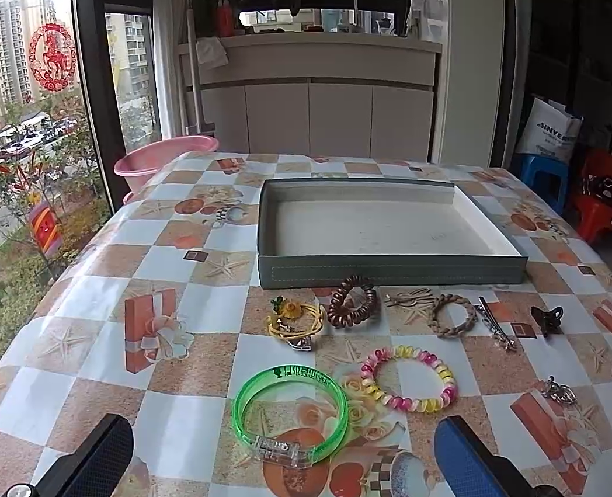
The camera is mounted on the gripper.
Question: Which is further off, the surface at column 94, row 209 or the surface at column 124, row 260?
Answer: The surface at column 94, row 209.

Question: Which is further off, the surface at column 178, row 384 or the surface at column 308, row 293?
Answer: The surface at column 308, row 293.

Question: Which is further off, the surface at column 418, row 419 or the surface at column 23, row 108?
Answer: The surface at column 23, row 108.

